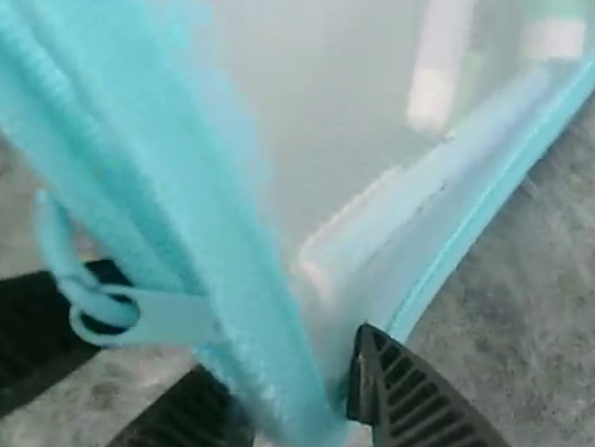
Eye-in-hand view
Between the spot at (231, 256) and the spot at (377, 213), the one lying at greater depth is the spot at (377, 213).
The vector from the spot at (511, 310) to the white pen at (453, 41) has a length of 9.2 centimetres.
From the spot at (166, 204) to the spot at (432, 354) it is 13.5 centimetres.
